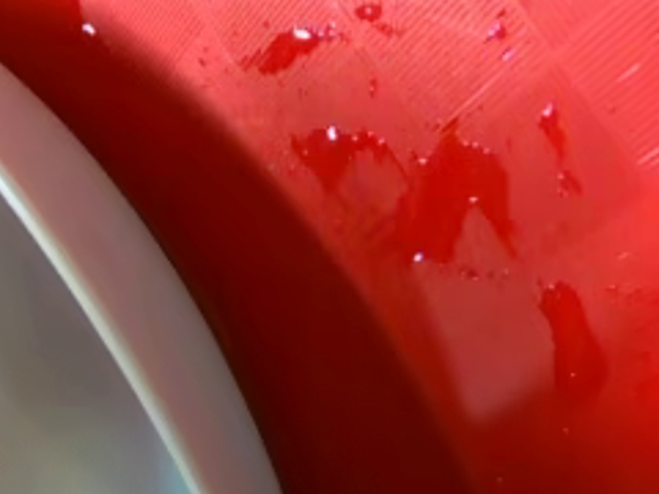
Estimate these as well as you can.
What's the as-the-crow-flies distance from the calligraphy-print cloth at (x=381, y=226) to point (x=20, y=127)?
There isn't a calligraphy-print cloth in this view.

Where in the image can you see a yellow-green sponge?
This image doesn't seem to have a yellow-green sponge in it.

Estimate depth: point (x=437, y=174).
76 millimetres

Straight-line distance, point (x=531, y=429) to point (x=385, y=456)?
16 millimetres

